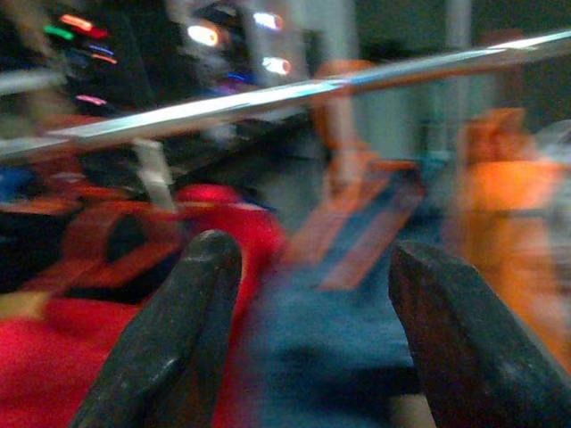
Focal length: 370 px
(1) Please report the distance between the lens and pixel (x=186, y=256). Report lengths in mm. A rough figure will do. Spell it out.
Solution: eighty-two millimetres
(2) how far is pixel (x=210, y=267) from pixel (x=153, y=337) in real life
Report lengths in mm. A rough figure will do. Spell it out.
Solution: twenty millimetres
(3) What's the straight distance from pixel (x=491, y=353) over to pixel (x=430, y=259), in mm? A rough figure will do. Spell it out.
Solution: twenty-seven millimetres
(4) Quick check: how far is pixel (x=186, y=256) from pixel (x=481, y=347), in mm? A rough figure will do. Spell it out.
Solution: sixty millimetres
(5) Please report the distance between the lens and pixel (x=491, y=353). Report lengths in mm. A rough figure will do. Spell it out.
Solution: fifty-eight millimetres
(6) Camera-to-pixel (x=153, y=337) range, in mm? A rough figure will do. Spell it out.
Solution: sixty-one millimetres
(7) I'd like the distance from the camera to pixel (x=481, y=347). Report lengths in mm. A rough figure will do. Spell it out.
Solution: fifty-nine millimetres
